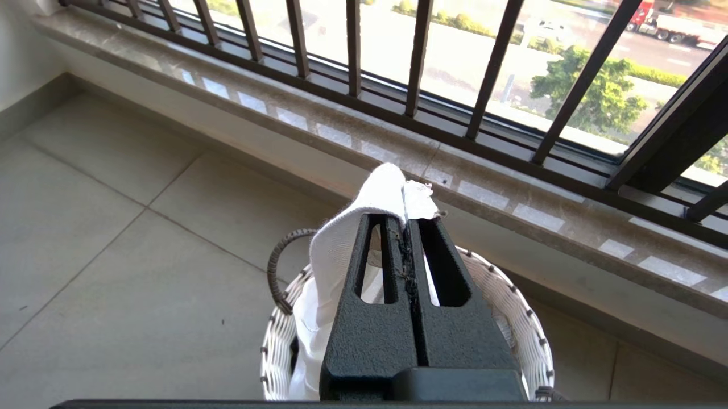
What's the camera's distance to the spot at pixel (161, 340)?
78 cm
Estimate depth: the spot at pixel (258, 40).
78 cm
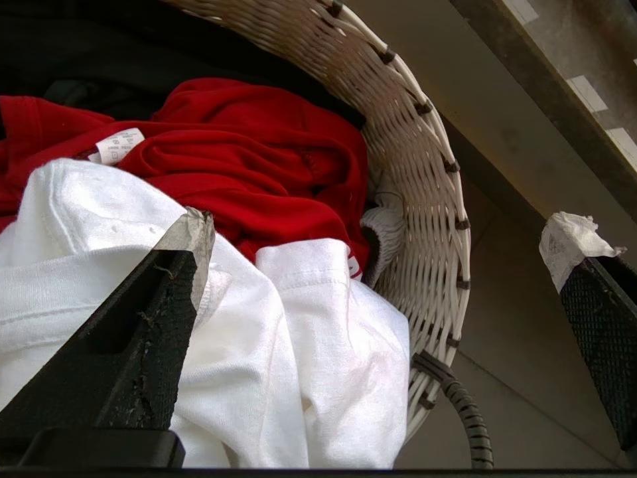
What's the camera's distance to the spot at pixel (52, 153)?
20 cm
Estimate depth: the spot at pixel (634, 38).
39 cm
